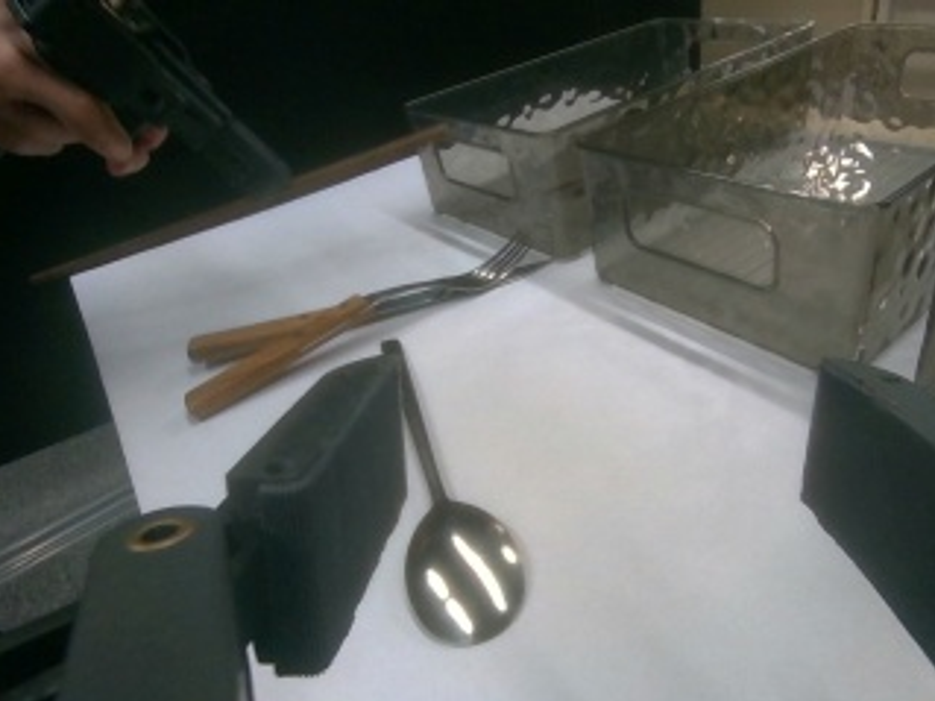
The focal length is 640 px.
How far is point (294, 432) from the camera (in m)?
0.07
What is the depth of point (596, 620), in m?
0.19
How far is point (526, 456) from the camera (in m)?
0.25
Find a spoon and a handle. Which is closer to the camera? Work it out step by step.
Spoon: at (464, 555), depth ≈ 21.5 cm
Handle: at (271, 362), depth ≈ 31.2 cm
Depths: 21.5 < 31.2
Closer to the camera: spoon
